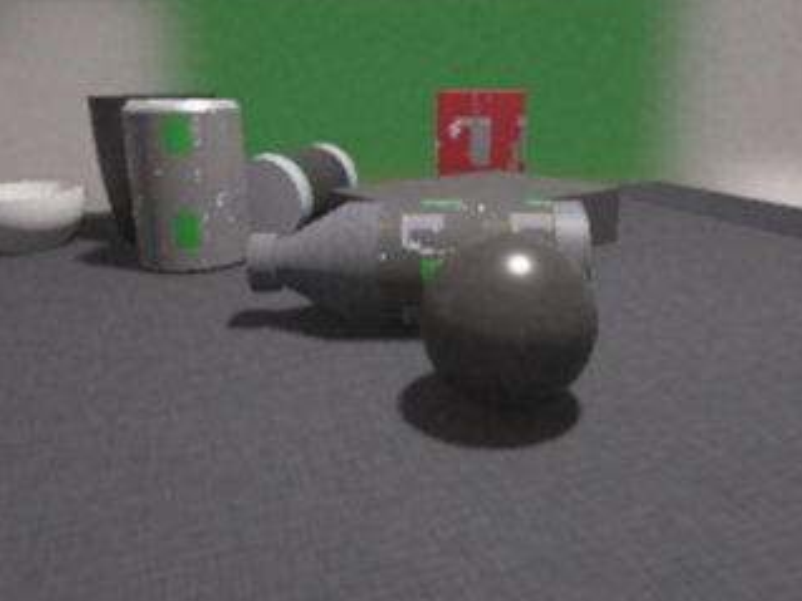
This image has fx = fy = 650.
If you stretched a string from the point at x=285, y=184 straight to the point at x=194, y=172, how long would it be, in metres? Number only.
0.086
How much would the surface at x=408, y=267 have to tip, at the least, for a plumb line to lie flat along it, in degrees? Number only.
11
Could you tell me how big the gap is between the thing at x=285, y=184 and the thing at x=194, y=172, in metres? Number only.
0.017
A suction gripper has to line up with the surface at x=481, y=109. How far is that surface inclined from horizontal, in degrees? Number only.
90
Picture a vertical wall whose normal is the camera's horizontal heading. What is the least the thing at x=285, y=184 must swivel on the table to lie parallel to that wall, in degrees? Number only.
71
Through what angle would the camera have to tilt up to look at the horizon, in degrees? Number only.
19
